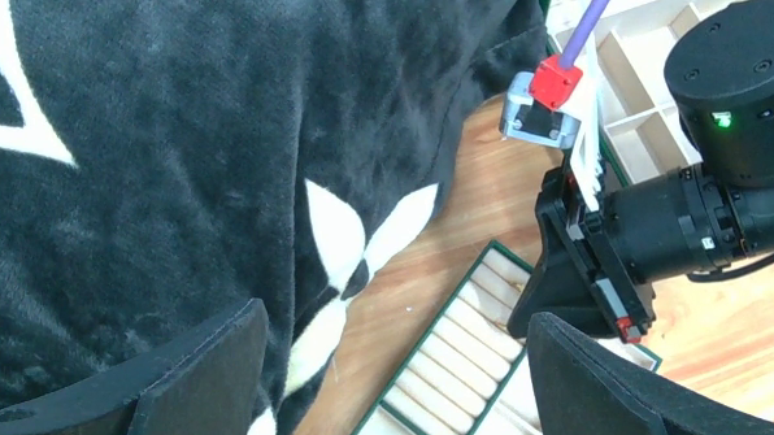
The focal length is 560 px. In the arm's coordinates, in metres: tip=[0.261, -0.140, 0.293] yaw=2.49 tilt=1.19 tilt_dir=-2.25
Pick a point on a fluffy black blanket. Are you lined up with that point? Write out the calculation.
Fluffy black blanket: pixel (152, 113)
Going straight down, the gripper lands at: (376, 390)
Offset right in the image ≈ -0.105 m
Offset up in the image ≈ 0.102 m
Image right, in the arm's axes = (cos(yaw), sin(yaw)) = (cos(2.49), sin(2.49)) = (-0.795, 0.606)
Image up, in the arm's axes = (-sin(yaw), cos(yaw)) = (-0.606, -0.795)
Move = offset right × image right + offset up × image up = -0.105 × (-0.795, 0.606) + 0.102 × (-0.606, -0.795) = (0.022, -0.145) m
New position = tip + move = (0.261, -0.140) + (0.022, -0.145) = (0.283, -0.285) m
Distance to move = √(0.022² + (-0.145)²) = 0.147 m
Lined up (within 0.02 m)? 0.147 ≥ 0.02, so no
